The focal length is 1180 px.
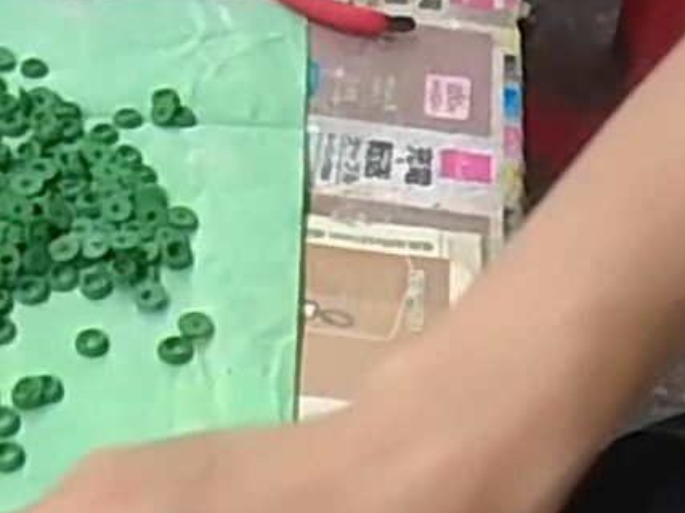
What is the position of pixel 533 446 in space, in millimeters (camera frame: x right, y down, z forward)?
(36, 36, 224)

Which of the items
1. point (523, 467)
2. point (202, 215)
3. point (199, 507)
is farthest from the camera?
point (202, 215)

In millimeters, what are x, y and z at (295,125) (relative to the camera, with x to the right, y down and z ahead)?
(-16, -44, 399)

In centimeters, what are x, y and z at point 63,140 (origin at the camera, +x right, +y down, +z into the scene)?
(-9.0, -3.8, 37.5)

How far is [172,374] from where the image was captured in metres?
0.323

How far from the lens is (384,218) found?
37.7 centimetres

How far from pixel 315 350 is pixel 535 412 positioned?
118 millimetres

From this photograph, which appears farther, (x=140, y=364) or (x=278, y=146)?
(x=278, y=146)

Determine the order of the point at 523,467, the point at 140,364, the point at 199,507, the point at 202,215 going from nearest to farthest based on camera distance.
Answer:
the point at 199,507
the point at 523,467
the point at 140,364
the point at 202,215

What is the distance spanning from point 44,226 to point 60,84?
7.1 centimetres

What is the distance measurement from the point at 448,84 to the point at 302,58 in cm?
5.3

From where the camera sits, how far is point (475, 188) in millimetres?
391

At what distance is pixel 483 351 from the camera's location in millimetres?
238

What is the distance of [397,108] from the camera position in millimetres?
413

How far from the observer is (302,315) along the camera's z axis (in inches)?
13.47

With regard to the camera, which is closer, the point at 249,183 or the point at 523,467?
the point at 523,467

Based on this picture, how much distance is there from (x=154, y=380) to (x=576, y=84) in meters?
1.574

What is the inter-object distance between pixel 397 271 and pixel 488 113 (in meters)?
0.085

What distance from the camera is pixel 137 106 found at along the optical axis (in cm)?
39.4

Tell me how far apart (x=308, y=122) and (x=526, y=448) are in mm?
202

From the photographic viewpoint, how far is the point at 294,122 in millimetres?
399

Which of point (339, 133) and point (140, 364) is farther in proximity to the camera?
point (339, 133)

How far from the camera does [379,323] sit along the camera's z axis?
1.130 feet
